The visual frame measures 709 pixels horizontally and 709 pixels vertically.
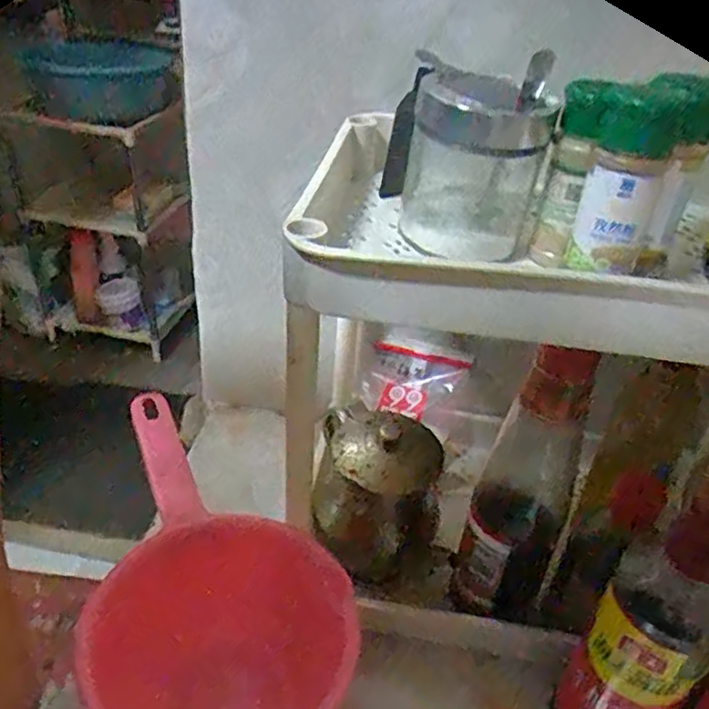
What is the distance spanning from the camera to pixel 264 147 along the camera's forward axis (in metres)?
0.510

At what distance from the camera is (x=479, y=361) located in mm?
577

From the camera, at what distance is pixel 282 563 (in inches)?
16.62

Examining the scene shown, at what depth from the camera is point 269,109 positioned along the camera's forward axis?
0.491 metres

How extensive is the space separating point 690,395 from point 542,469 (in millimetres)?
143

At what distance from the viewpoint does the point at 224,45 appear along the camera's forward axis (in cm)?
47.2

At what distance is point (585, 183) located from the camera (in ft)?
1.141

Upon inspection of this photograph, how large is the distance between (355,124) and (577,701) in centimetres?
41.0

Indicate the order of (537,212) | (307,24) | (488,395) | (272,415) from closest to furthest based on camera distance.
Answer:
(537,212)
(307,24)
(488,395)
(272,415)

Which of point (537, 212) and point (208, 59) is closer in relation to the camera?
point (537, 212)

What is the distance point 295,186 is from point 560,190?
23.0 centimetres

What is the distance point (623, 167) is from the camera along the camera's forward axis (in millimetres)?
319

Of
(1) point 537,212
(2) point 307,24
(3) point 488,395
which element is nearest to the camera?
(1) point 537,212

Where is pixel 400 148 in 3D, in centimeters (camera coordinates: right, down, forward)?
(2.9, -12.9, 40.9)

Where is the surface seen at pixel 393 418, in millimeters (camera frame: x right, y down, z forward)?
(29, 49, 496)

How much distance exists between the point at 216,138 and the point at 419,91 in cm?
20.4

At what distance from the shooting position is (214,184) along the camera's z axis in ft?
1.714

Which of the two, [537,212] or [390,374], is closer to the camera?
[537,212]

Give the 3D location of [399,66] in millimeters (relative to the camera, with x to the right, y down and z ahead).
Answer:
(31, -197, 445)

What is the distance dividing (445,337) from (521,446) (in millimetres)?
167

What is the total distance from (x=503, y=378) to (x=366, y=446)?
0.538ft

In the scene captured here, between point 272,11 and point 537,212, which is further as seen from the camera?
point 272,11

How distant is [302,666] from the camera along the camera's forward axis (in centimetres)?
40.7
